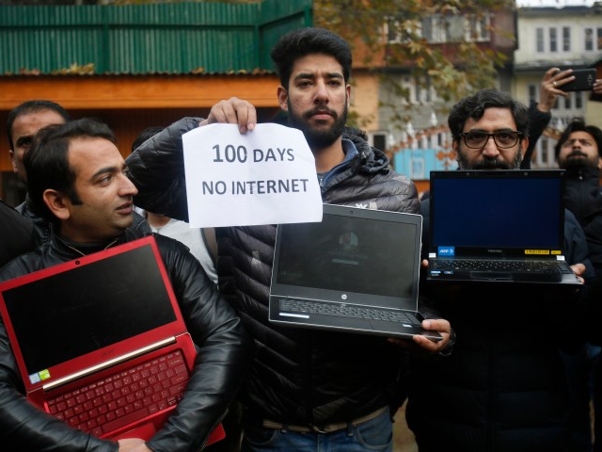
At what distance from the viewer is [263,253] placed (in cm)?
238

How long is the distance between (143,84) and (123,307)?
314 inches

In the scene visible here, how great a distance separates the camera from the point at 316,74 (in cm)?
251

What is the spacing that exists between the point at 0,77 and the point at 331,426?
28.7 ft

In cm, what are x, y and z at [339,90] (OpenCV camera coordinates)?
(16, -55, 253)

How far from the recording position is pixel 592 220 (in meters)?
3.13

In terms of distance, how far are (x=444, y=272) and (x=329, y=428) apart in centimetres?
73

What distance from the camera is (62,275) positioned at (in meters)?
2.00

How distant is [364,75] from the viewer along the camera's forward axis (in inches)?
887

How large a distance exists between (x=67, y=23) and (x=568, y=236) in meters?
10.0

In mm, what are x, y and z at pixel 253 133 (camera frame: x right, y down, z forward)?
(-169, -330, 2197)

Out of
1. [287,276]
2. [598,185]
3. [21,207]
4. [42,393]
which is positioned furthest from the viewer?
[598,185]

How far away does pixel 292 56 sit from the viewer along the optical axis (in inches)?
101

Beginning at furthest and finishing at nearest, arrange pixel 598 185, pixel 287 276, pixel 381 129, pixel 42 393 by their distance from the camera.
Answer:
pixel 381 129 > pixel 598 185 > pixel 287 276 > pixel 42 393

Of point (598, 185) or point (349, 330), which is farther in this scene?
point (598, 185)

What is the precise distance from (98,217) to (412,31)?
1180 centimetres

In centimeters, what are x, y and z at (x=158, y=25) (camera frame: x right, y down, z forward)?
(-246, -345, 1062)

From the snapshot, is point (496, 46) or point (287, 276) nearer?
point (287, 276)

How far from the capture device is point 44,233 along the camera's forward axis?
2.71 metres

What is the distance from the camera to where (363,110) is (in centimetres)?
2306

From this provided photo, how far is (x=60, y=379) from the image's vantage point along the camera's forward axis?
6.31 feet

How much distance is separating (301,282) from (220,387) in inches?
20.3

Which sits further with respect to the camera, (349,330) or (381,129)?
(381,129)
